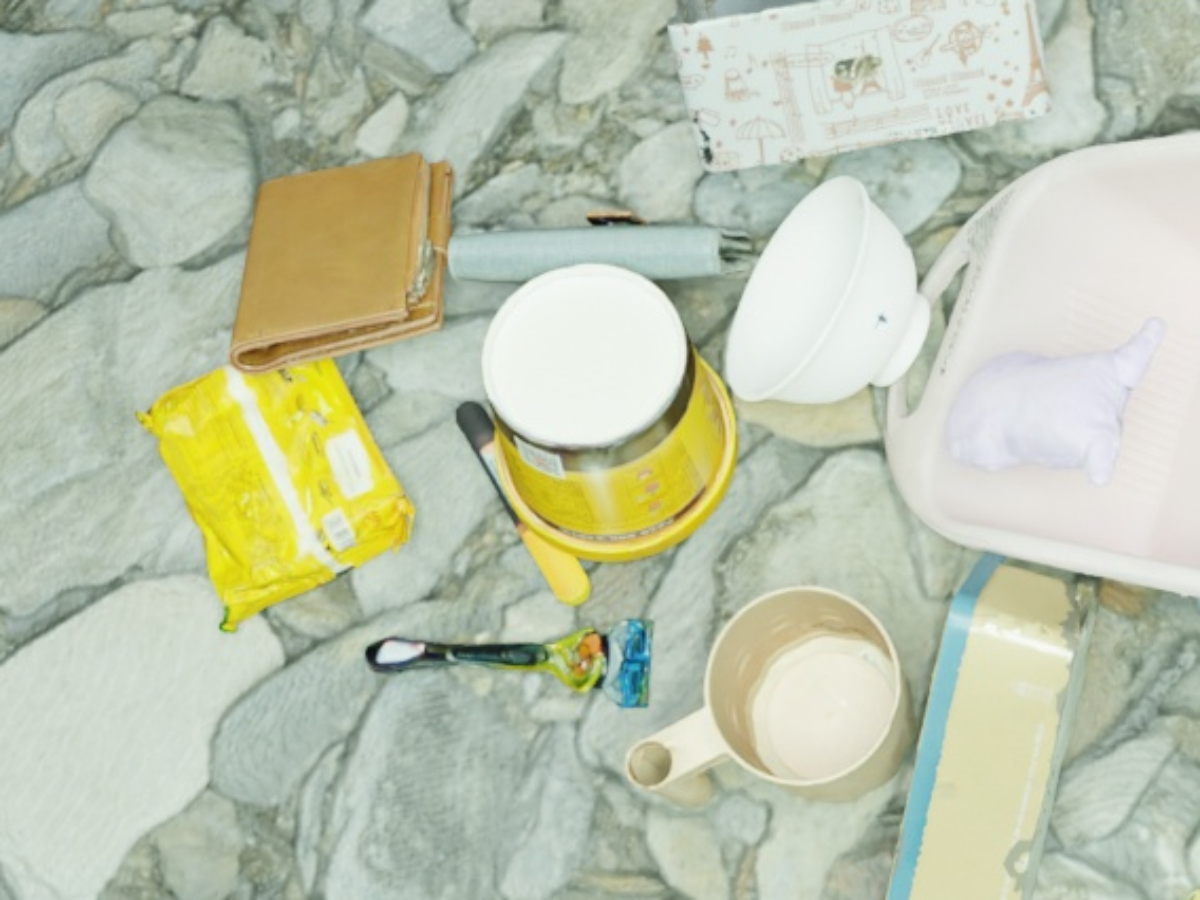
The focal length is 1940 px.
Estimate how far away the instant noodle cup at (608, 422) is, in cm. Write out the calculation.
Edge pixels: (610, 265), (610, 546)
Real size across the view ~ 13.2 cm
Size in the image = 546 - 265 = 281 px
Depth = focal length * real size / size in the image = 1940 * 13.2 / 281 = 91.1 cm
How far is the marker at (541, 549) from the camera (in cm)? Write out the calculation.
Edge pixels: (460, 402), (583, 602)
Real size across the view ~ 11.6 cm
Size in the image = sqrt((583 - 460)**2 + (602 - 402)**2) = 235 px
Depth = focal length * real size / size in the image = 1940 * 11.6 / 235 = 95.8 cm
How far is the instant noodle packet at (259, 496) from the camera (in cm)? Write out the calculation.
Edge pixels: (217, 369), (324, 583)
Real size across the view ~ 11.9 cm
Size in the image = sqrt((324 - 217)**2 + (583 - 369)**2) = 239 px
Depth = focal length * real size / size in the image = 1940 * 11.9 / 239 = 96.6 cm
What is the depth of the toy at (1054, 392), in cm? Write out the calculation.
Edge pixels: (947, 451), (1163, 322)
Real size across the view ~ 10.9 cm
Size in the image = sqrt((1163 - 947)**2 + (451 - 322)**2) = 252 px
Depth = focal length * real size / size in the image = 1940 * 10.9 / 252 = 83.9 cm
